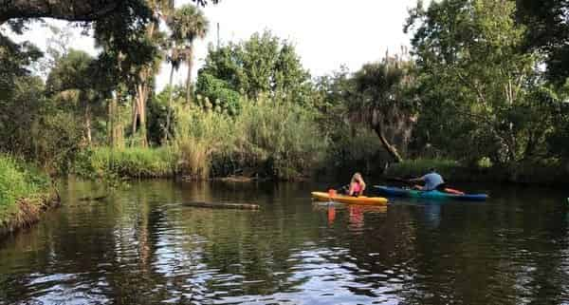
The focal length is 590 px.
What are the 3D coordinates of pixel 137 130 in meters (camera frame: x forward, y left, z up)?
(47.72, 11.75, 1.75)

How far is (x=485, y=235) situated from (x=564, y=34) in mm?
11709

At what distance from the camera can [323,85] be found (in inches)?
2304

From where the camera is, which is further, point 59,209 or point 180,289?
point 59,209

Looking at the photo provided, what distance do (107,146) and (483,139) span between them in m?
22.8

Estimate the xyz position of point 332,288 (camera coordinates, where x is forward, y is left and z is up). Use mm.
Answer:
(9375, -755, -2137)

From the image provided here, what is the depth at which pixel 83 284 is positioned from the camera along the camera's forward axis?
9.70m

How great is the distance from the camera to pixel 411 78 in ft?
136

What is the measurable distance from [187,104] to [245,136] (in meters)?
4.62

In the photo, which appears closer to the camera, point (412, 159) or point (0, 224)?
point (0, 224)

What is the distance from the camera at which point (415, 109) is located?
129ft

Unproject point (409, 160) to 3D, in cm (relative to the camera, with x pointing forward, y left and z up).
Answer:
(4094, -858, -52)

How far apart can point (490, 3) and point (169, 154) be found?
843 inches

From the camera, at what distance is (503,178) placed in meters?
34.5

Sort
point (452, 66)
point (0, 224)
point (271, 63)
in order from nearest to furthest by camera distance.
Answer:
point (0, 224) → point (452, 66) → point (271, 63)

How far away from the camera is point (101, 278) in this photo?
10086mm

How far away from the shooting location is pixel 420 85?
37.9 metres

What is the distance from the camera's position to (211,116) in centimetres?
3775

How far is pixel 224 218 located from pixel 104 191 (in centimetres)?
1119

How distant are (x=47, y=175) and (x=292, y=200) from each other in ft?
31.1

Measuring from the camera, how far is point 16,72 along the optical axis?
2242 centimetres

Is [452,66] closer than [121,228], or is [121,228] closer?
[121,228]

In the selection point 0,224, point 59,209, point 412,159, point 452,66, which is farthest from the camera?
point 412,159
